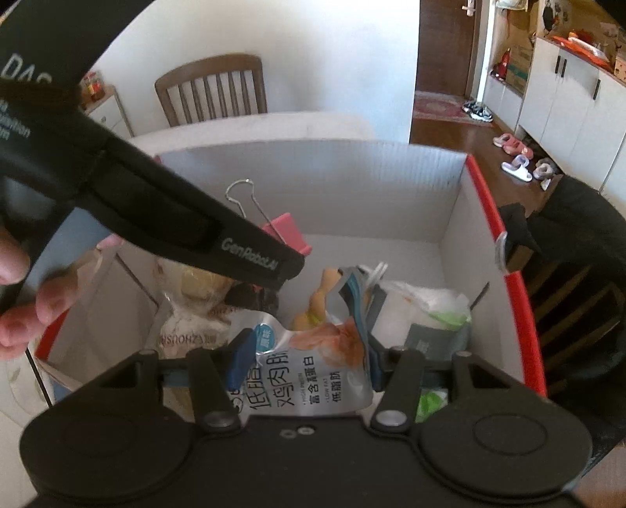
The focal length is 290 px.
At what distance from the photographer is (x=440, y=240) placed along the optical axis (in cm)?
27.4

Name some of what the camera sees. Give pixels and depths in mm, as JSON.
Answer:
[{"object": "box", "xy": [333, 188], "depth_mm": 250}]

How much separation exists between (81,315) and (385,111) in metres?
1.274

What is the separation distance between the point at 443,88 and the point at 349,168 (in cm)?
298.1

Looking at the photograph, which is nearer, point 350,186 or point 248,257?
point 248,257

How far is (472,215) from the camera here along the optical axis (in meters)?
0.190

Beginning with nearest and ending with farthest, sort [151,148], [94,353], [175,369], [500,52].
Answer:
1. [175,369]
2. [94,353]
3. [151,148]
4. [500,52]

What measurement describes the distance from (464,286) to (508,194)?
174.7 centimetres

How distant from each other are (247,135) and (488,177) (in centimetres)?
172.0

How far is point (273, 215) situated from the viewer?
0.284 meters

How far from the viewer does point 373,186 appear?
0.790ft

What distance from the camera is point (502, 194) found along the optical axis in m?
1.458

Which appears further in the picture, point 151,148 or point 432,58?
point 432,58

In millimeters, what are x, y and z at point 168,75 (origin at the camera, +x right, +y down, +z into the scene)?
(-560, -768, 884)

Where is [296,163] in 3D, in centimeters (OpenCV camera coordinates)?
(-0.9, -8.6, 23.5)

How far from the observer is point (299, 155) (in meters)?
0.228

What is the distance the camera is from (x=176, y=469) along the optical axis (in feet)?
0.127

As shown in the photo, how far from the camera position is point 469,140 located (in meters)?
1.847
